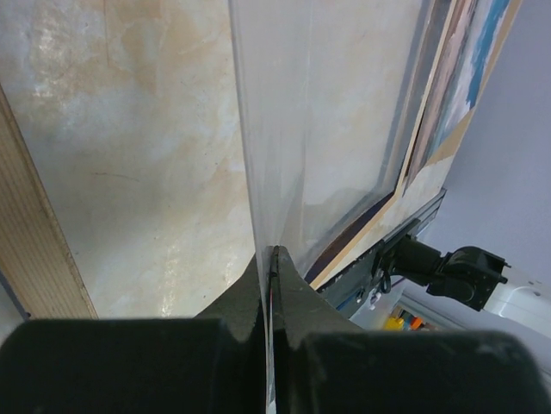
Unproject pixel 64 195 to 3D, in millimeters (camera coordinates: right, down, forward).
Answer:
(-67, -4, 117)

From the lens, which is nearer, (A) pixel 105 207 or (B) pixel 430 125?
(A) pixel 105 207

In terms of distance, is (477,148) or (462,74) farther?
(477,148)

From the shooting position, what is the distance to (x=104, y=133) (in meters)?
0.120

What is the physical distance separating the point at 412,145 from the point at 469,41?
14.2 centimetres

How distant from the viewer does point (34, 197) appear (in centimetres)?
10.9

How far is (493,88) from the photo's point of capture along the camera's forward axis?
74.3 centimetres

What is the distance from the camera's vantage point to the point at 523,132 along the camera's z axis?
73.2cm

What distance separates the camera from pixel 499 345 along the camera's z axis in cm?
3.3

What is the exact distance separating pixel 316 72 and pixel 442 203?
0.744 meters

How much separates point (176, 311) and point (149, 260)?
0.045 meters

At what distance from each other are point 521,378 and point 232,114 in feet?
0.492

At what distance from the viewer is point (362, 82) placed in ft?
0.846

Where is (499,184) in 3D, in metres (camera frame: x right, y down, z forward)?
(0.469, -0.048, 0.777)

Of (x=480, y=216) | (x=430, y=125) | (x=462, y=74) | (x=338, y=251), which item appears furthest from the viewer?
(x=480, y=216)

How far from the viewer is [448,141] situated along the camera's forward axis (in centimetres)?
59.6

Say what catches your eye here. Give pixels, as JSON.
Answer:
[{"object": "apparent clear sheet", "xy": [315, 129]}]

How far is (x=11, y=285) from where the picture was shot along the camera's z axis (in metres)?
0.115
